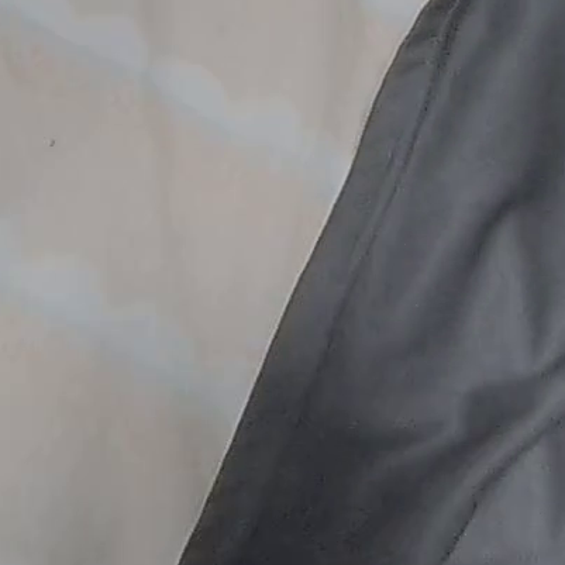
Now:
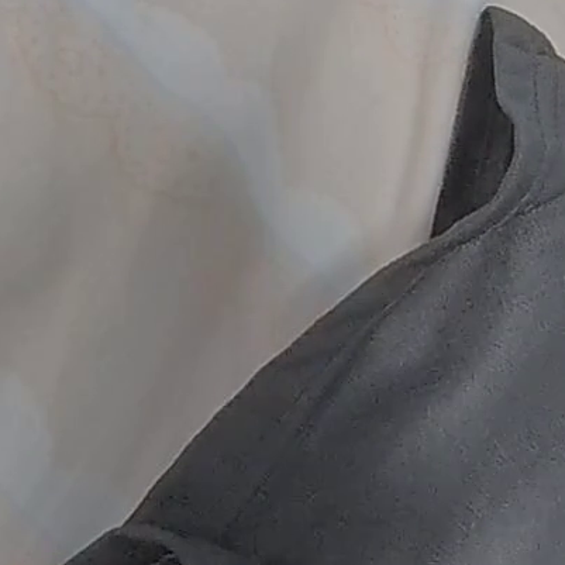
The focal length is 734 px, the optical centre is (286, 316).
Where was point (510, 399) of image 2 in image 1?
[550, 51]
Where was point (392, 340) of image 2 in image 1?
[462, 29]
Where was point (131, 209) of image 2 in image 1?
[290, 5]
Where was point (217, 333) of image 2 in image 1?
[362, 56]
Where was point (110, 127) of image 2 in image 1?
out of view
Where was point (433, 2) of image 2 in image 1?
out of view
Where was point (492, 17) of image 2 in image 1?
out of view
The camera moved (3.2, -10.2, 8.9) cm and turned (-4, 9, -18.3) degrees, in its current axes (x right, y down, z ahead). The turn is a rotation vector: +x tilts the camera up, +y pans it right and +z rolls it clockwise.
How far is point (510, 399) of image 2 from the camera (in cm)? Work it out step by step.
Match in image 1: (550, 51)
Lens distortion: too large to triangulate
Depth ≈ 16.3 cm
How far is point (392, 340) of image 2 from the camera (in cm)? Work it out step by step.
Match in image 1: (462, 29)
Lens distortion: too large to triangulate
Depth ≈ 15.2 cm
